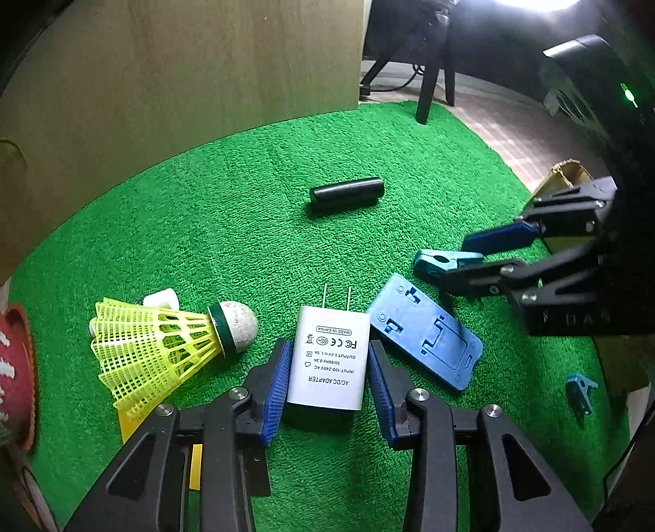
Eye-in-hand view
Measured in 3D, the distance from point [384, 444] to point [321, 74] is 29.9 cm.
Measured in 3D, the distance from point [228, 267] to point [414, 413] is 12.9 cm.
Measured in 3D, the distance from point [294, 64] to point [290, 133] is 7.1 cm.
Of point [384, 444] and point [294, 64], the one with the larger depth is point [294, 64].
